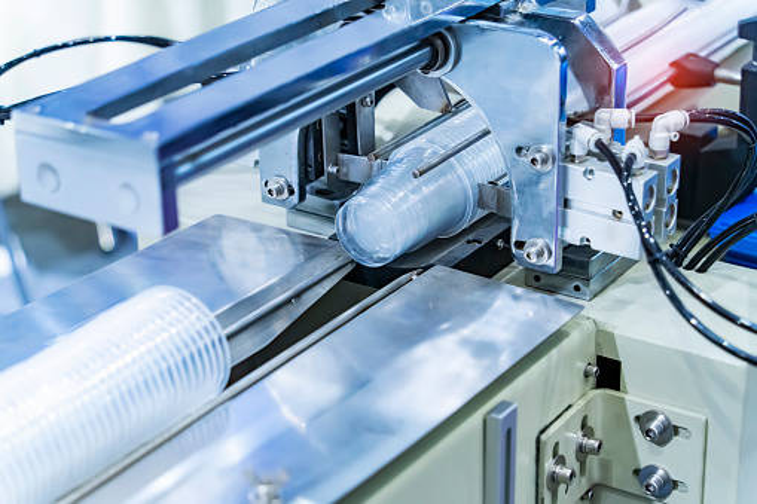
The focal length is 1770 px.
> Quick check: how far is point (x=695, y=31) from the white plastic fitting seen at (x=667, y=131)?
0.320 metres
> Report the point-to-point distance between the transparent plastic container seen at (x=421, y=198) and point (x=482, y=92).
0.076 metres
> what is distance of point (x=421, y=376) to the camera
0.927 metres
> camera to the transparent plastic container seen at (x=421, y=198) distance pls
1.037 metres
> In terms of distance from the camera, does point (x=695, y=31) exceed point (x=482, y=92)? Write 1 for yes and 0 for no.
1
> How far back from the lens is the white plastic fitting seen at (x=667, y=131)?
1.015 metres
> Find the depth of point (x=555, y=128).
0.987 metres
